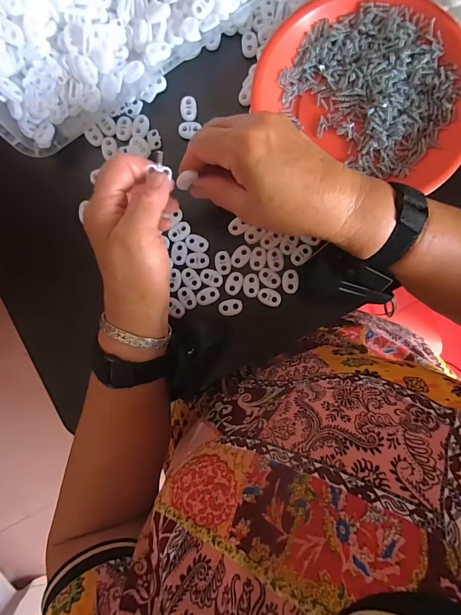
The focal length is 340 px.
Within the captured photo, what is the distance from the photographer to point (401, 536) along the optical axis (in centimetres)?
17.5

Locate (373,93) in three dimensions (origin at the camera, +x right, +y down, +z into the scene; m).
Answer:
(0.132, -0.197, 0.317)

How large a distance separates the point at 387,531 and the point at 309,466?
53 mm

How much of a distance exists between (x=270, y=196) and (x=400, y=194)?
96 mm

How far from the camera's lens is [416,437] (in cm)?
20.0

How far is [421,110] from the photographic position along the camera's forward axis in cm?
31.5

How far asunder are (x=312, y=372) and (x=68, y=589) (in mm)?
239

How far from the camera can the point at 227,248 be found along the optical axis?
332 millimetres

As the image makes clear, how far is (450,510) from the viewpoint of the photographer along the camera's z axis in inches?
6.60

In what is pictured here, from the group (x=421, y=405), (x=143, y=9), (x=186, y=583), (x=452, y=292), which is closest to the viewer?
(x=186, y=583)

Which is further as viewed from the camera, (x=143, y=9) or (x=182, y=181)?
(x=143, y=9)

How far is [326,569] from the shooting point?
0.605ft

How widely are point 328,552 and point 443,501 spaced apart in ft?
0.22

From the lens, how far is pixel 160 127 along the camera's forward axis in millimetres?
337

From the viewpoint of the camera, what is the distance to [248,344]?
397 millimetres

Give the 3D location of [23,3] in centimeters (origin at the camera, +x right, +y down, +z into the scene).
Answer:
(-16.7, -24.7, 27.9)

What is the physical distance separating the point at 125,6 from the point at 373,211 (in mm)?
288

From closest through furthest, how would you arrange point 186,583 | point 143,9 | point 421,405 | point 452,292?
point 186,583
point 421,405
point 452,292
point 143,9

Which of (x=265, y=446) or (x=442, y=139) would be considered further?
(x=442, y=139)

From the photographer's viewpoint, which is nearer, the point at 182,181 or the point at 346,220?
the point at 346,220

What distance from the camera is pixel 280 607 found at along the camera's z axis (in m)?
0.17

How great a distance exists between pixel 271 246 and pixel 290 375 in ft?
0.40

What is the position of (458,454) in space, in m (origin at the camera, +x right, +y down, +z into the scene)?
(0.129, 0.083, 0.195)
